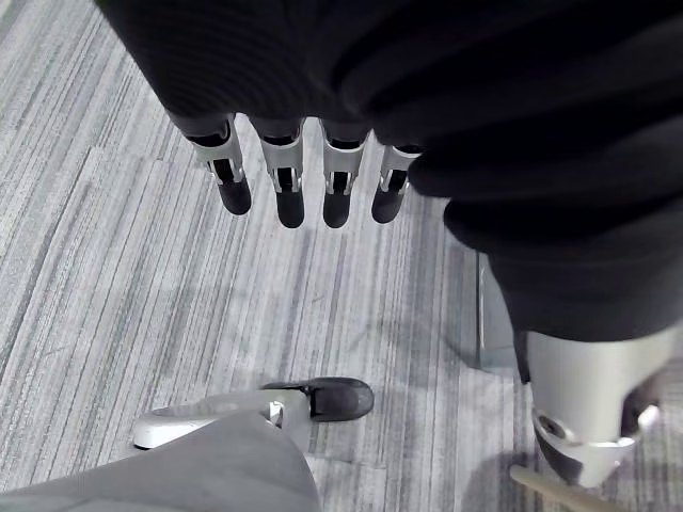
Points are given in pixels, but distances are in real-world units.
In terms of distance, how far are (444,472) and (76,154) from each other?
866mm

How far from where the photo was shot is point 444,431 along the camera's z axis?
1.743 ft

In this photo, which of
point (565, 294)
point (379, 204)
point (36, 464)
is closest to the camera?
point (565, 294)

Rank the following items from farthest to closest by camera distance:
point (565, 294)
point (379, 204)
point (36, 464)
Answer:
point (36, 464)
point (379, 204)
point (565, 294)

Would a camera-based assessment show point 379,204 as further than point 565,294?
Yes

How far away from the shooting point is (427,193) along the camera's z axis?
7.0cm

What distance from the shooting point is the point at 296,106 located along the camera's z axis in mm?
77

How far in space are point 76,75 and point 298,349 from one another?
725mm

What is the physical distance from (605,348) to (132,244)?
674 mm

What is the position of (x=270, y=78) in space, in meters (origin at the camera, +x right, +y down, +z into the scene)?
(-0.016, -0.039, 0.067)

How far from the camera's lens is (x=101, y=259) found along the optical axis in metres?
0.564

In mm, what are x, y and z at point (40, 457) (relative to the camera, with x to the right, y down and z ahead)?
(-461, 284, 474)

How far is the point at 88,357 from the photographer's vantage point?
0.520m

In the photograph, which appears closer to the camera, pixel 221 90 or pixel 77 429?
pixel 221 90

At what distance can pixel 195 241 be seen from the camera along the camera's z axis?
0.588 meters

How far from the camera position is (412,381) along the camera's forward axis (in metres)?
0.548

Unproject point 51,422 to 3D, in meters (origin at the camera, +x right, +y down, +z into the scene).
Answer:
(-0.454, 0.238, 0.489)

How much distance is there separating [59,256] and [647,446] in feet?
3.485

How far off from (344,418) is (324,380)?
6.5 cm

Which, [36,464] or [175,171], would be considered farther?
[175,171]

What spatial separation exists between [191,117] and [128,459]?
0.118 m

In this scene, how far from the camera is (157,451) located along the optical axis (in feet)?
0.414

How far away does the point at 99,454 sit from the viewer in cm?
48.3
